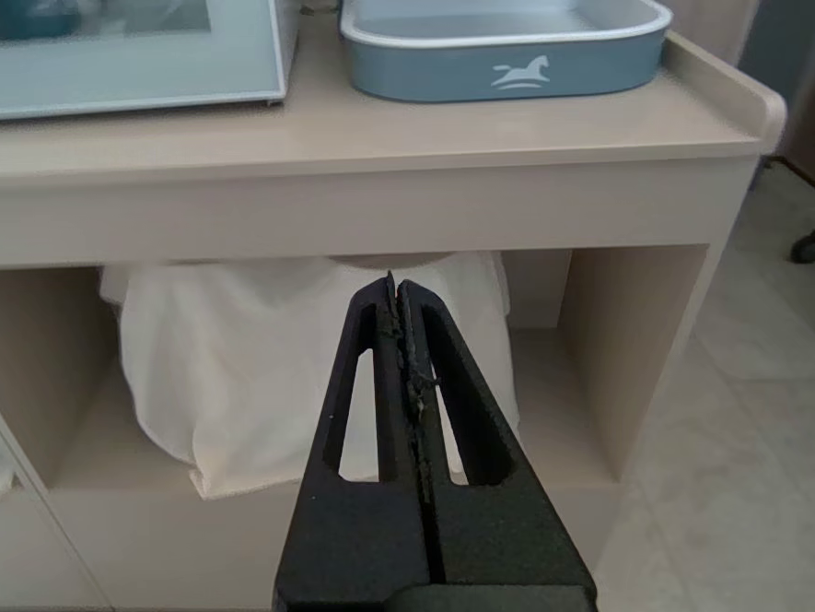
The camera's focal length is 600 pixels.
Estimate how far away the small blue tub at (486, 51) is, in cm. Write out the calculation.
True size ≈ 31.3 cm
Edge pixels: (349, 51), (661, 51)
Size in the image = 661 − 349 = 312 px
Distance = focal length × true size ÷ size in the image = 600 × 31.3 ÷ 312 = 60.2 cm
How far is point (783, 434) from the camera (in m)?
1.34
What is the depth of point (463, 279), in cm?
73.5
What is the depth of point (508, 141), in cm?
52.7
